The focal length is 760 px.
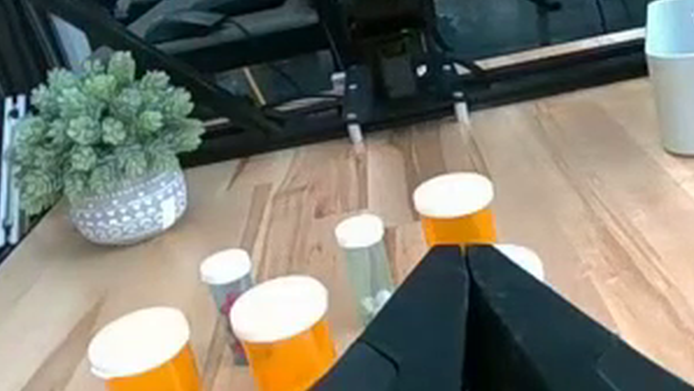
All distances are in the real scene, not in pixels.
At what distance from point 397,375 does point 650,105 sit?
2.148 feet

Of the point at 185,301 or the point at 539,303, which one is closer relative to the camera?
the point at 539,303

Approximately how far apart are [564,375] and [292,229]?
1.740ft

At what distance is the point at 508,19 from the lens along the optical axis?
330.1 centimetres

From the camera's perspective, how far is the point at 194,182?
2.418ft

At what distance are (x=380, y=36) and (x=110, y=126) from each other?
0.28m

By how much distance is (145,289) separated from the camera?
553mm

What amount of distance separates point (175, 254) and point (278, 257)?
0.302 ft

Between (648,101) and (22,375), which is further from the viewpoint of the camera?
(648,101)

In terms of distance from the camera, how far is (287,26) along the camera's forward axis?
109.0 cm

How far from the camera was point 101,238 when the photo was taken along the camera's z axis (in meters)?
0.62

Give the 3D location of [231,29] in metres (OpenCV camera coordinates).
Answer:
(-0.165, -0.242, 1.100)

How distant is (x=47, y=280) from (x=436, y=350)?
580mm

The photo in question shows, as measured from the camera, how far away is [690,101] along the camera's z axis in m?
0.52

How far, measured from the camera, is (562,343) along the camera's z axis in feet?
0.24

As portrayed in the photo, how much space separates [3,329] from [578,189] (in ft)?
1.36

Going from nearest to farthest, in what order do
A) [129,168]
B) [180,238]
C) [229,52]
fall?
[129,168] → [180,238] → [229,52]

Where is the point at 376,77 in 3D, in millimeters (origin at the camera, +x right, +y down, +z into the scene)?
(31, -121, 773)

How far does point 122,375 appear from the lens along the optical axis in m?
0.35

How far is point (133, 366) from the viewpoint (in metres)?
0.35

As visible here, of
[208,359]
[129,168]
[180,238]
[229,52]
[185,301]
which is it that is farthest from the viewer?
[229,52]

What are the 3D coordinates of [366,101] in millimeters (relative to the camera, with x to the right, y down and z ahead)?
(21, -96, 760)
